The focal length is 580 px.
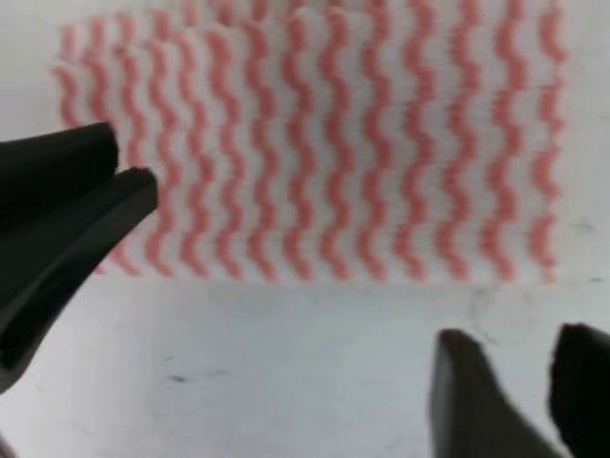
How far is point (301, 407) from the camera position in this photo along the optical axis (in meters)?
0.23

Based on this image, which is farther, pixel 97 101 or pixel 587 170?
pixel 97 101

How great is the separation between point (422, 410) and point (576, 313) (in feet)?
0.20

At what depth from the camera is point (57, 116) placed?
24.8cm

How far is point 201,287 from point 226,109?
7.1 centimetres

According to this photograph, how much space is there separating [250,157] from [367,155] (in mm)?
45

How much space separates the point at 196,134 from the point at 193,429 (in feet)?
0.40

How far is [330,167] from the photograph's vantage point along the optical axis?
21.3 centimetres

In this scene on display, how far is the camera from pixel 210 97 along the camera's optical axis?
225 millimetres

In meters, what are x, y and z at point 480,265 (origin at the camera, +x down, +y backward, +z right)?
(0.007, -0.200, 0.064)

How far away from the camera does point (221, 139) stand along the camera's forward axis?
0.736ft

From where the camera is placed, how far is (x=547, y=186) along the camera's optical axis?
192 mm

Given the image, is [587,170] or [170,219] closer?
[587,170]

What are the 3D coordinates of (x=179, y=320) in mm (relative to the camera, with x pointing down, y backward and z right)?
(31, -239, -47)

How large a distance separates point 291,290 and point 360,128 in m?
0.07

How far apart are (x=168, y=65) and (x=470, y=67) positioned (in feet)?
0.37

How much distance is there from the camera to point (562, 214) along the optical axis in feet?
0.63

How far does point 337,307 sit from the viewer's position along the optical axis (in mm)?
217

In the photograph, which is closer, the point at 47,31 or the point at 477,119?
the point at 477,119

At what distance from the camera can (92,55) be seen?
0.24 metres

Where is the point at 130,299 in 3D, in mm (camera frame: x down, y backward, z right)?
(22, -245, -69)
